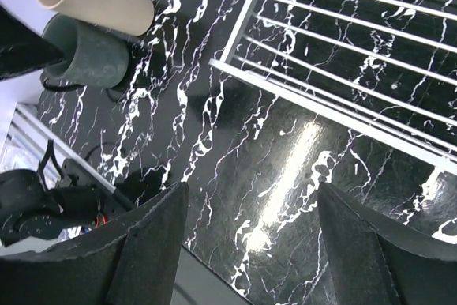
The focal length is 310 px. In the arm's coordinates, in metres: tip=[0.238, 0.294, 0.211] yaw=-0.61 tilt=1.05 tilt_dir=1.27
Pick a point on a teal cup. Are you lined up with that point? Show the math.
Teal cup: pixel (97, 58)
Where the gripper would land if it went straight down: (343, 183)
Gap right in the picture ≈ -0.312 m
Gap up in the picture ≈ 0.174 m
Picture right, in the arm's axes = (cos(yaw), sin(yaw)) = (cos(-0.61), sin(-0.61)) = (0.820, -0.573)
Picture up, in the arm's axes = (-sin(yaw), cos(yaw)) = (0.573, 0.820)
Move = gap right * picture right + gap up * picture up = -0.312 * (0.820, -0.573) + 0.174 * (0.573, 0.820) = (-0.156, 0.321) m
Target = tip + move = (0.238, 0.294) + (-0.156, 0.321) = (0.082, 0.615) m
Length of the move = sqrt((-0.156)^2 + 0.321^2) = 0.357 m
Lined up (within 0.02 m)? 0.357 >= 0.02, so no
